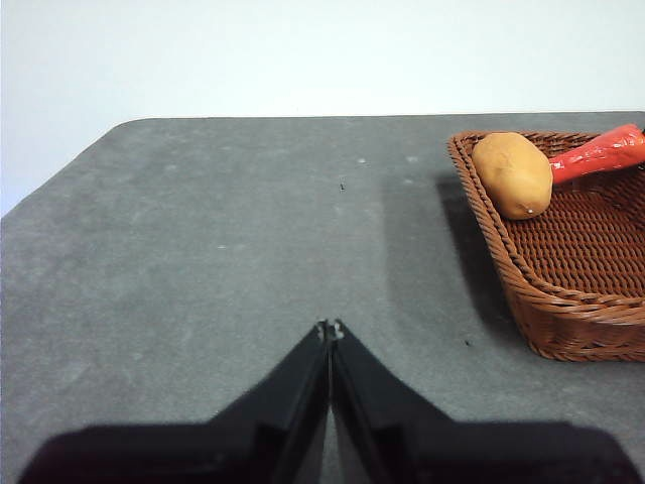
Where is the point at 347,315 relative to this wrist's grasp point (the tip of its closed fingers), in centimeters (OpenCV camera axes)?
(1.2, 2.4, 19.0)

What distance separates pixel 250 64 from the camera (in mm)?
685

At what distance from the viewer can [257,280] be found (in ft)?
1.169

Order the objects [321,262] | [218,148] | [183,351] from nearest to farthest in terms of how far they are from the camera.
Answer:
[183,351] → [321,262] → [218,148]

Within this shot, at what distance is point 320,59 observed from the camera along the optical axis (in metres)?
0.685

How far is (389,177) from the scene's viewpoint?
0.521 metres

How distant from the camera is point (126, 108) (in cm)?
71.3

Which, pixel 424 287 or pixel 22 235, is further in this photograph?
pixel 22 235

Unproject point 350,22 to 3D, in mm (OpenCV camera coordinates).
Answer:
(29, -316, 661)

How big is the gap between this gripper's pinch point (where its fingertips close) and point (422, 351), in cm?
17.6

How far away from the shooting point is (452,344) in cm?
29.8

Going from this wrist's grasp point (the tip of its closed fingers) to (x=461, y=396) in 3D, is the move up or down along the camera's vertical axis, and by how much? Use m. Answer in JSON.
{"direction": "down", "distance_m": 0.061}

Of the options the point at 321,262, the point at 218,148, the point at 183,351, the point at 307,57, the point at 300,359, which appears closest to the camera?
the point at 300,359

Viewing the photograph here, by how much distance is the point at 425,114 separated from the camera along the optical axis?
28.88 inches

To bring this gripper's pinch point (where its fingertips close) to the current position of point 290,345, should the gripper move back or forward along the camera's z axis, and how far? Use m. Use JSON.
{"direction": "forward", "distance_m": 0.165}

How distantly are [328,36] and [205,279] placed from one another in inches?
18.24

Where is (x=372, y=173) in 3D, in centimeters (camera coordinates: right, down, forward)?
(4.9, -8.0, 53.0)

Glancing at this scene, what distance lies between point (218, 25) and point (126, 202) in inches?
13.00

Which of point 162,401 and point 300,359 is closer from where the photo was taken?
point 300,359

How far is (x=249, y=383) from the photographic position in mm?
271

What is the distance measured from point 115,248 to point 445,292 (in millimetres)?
279

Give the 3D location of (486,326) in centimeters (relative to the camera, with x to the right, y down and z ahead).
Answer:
(10.7, 5.7, 31.3)

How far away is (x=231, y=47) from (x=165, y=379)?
54.4 centimetres

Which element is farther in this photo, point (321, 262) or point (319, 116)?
point (319, 116)

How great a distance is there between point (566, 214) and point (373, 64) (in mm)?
391

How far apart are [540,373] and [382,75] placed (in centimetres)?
54.2

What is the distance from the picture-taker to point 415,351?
29.3cm
